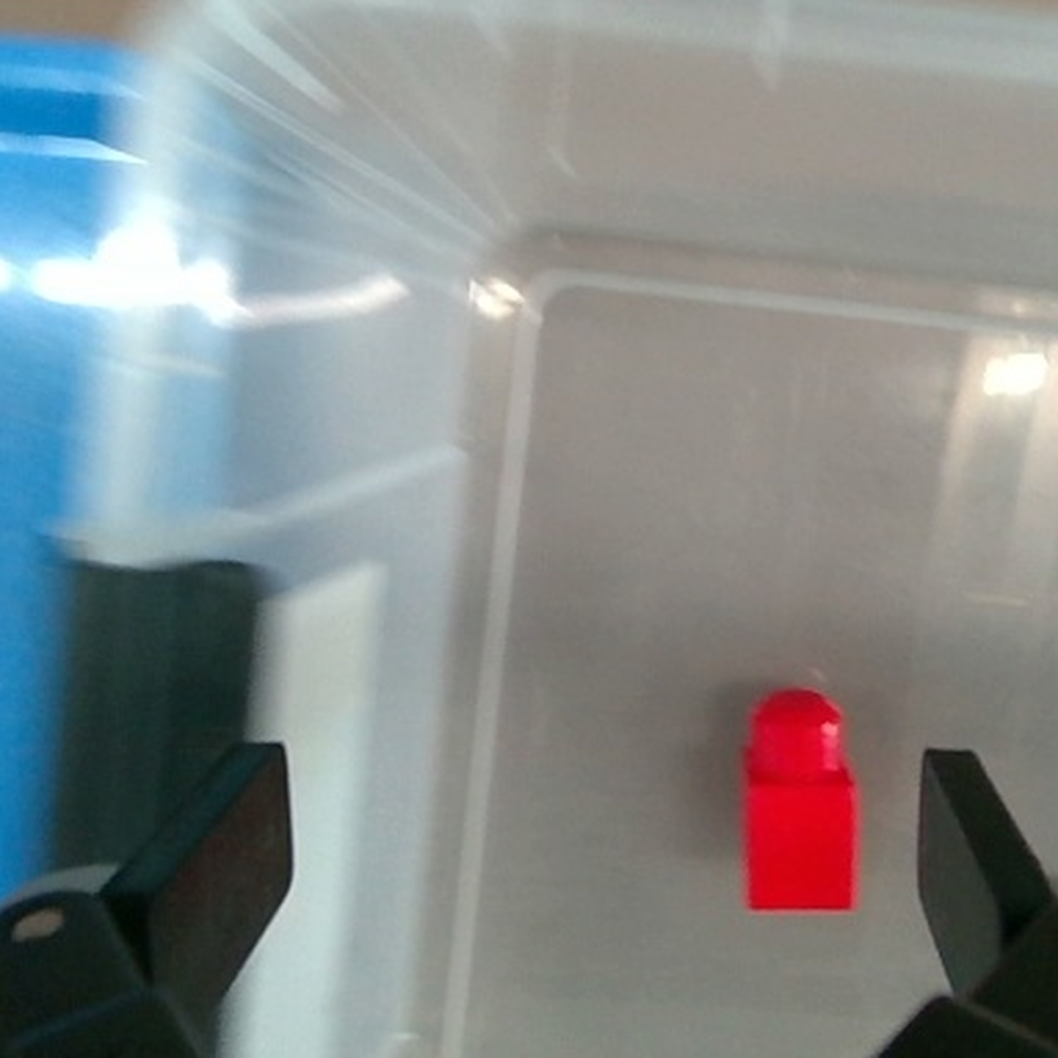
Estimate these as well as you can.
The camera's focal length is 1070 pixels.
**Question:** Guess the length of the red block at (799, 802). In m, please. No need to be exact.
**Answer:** ~0.06 meters.

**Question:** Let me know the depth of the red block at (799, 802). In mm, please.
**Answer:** ~303 millimeters.

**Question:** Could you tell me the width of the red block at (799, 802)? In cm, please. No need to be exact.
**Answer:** ~3 centimeters.

